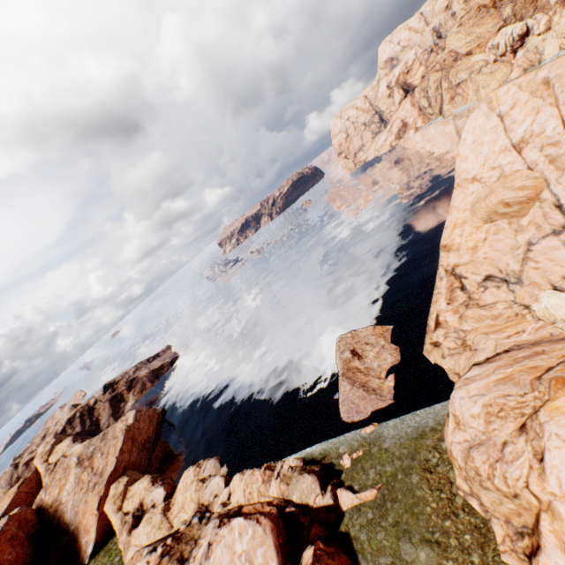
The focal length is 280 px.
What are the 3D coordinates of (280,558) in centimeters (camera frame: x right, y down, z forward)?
(-15, 1912, 1958)

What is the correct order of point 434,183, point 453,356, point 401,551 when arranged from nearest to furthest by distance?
point 401,551 < point 453,356 < point 434,183

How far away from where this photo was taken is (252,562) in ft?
64.0

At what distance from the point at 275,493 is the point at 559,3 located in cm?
13492

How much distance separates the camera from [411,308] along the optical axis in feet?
129

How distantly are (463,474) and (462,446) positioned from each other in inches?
63.4

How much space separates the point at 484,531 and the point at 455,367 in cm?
1407

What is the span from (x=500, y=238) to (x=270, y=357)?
40513mm

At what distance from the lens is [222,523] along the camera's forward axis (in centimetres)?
2308

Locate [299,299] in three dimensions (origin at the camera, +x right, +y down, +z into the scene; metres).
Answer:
(4.03, 4.03, 66.19)

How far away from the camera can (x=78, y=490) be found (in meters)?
51.9

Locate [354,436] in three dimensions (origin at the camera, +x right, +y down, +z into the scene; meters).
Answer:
(7.53, 16.13, 29.58)

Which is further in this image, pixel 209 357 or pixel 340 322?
pixel 209 357

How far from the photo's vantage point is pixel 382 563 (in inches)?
699

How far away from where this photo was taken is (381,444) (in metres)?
26.3

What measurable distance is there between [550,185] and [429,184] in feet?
180

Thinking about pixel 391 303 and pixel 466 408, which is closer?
pixel 466 408

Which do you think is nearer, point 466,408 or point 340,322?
point 466,408

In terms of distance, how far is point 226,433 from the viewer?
4453cm

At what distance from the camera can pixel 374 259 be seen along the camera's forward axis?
189 feet

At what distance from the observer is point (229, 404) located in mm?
50469

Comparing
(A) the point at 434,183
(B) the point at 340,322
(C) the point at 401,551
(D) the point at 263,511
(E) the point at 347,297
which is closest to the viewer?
(C) the point at 401,551

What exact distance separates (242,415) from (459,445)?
34.2 metres
